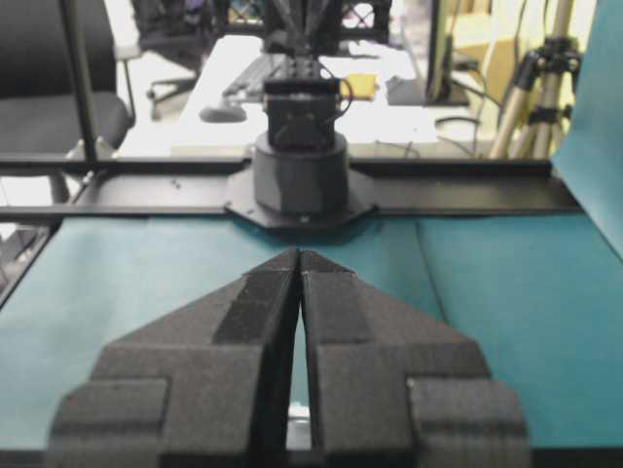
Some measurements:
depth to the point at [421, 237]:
75.7 cm.
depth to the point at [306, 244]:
74.8 cm.
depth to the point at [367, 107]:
124.1 cm.
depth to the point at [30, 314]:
63.7 cm.
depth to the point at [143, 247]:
75.0 cm.
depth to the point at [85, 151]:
91.6 cm.
